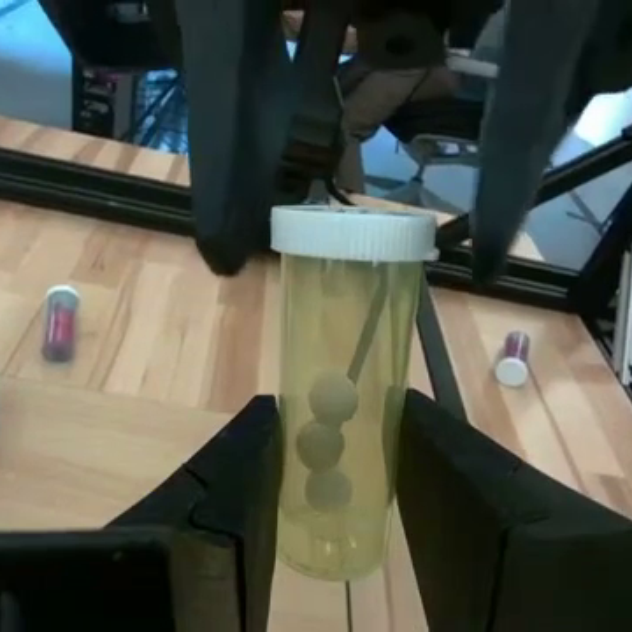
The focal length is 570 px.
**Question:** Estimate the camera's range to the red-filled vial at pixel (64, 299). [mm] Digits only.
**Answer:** 445

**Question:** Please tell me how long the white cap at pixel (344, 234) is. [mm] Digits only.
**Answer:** 25

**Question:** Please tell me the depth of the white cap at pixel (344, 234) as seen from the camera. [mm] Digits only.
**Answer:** 83

